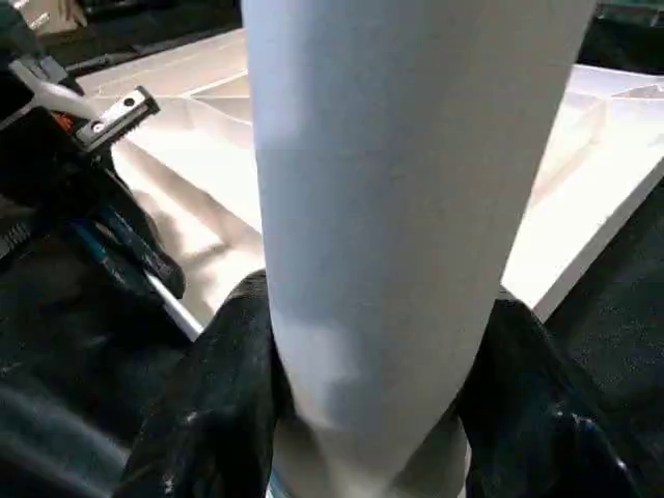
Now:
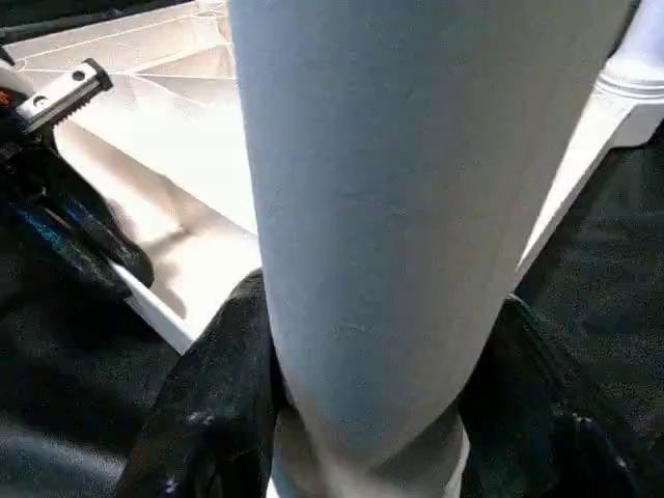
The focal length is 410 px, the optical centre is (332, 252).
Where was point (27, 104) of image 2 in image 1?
[85, 128]
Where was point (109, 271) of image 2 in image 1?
[144, 281]
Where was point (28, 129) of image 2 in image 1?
[84, 150]
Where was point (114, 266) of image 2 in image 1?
[149, 276]
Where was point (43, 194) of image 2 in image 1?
[95, 210]
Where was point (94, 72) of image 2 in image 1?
[143, 98]
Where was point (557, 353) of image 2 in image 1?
on the gripper
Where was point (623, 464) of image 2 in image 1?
on the gripper
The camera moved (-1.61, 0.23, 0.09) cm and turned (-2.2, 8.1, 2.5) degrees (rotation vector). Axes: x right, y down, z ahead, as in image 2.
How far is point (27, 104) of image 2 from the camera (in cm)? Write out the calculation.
In image 1: (85, 128)
Lens distortion: small
With the camera's turn undone = (85, 128) rotated by (2.2, -8.1, -2.5) degrees = (-12, 110)
Parallax in x = -12 - 27 = -39 px
Pixels from centre = -12 - 332 = -344 px
Depth = (focal length · move right - pixels from centre · move ahead) / parallax = (410 · (-1.61) - (-344) · 0.09) / (-39) = (-660.1 - (-30.96)) / (-39) = -629.14 / (-39) = 16.1 cm
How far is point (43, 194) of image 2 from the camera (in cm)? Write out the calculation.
In image 1: (95, 210)
Lens distortion: small
With the camera's turn undone = (95, 210) rotated by (2.2, -8.1, -2.5) degrees = (7, 202)
Parallax in x = 7 - 43 = -36 px
Pixels from centre = 7 - 332 = -325 px
Depth = (focal length · move right - pixels from centre · move ahead) / parallax = (410 · (-1.61) - (-325) · 0.09) / (-36) = (-660.1 - (-29.25)) / (-36) = -630.85 / (-36) = 17.5 cm
